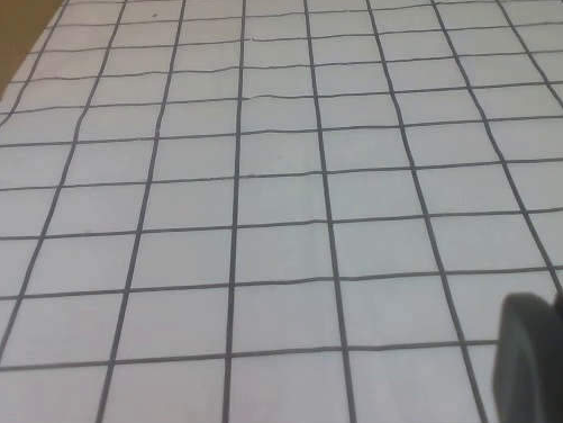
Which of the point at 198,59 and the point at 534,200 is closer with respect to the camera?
the point at 534,200

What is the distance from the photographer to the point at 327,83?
1.441 ft

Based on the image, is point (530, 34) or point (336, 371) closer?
point (336, 371)

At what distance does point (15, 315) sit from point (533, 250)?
237 mm

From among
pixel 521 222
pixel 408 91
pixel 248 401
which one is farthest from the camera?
pixel 408 91

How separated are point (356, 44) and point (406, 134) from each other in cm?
11.3

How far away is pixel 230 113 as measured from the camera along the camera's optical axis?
420 millimetres

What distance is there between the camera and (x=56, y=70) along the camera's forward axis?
472 mm

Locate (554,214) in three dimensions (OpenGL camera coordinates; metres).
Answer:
(0.134, -0.001, -0.334)

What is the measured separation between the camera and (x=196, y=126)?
411mm

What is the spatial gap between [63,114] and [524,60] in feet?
0.981

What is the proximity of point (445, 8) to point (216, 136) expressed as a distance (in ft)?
0.733

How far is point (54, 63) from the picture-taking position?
479 millimetres

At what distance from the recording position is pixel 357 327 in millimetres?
288

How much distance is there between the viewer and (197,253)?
0.327 m

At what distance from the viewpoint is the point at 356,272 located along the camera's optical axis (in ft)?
1.023

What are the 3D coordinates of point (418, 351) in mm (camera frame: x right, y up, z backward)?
(56, -57, -277)

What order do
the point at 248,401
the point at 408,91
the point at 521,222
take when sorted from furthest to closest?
the point at 408,91
the point at 521,222
the point at 248,401

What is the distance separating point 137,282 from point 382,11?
1.005ft

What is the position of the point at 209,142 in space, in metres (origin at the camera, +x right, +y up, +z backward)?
(-0.042, 0.040, -0.397)

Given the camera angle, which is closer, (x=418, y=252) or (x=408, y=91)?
(x=418, y=252)

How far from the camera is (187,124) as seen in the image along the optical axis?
412 mm

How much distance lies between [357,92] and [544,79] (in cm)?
11.7
